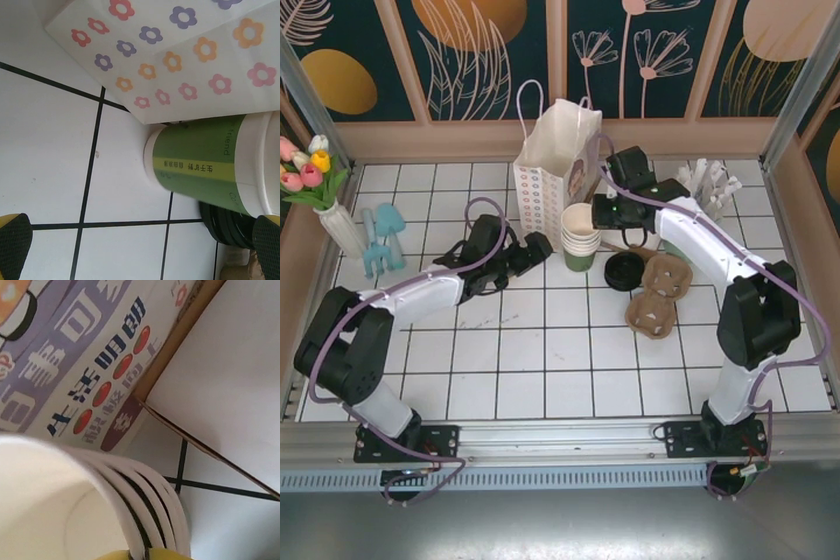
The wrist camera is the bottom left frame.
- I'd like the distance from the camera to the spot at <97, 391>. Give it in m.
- Maybe 0.176 m.
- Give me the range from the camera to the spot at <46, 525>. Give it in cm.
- 15.7 cm.
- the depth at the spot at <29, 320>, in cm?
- Somewhere near 11.3 cm.
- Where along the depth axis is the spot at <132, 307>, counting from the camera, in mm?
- 157 mm or so.
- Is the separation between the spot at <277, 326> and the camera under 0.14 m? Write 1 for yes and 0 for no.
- 0
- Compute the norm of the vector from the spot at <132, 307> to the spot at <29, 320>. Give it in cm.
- roughly 5.7 cm
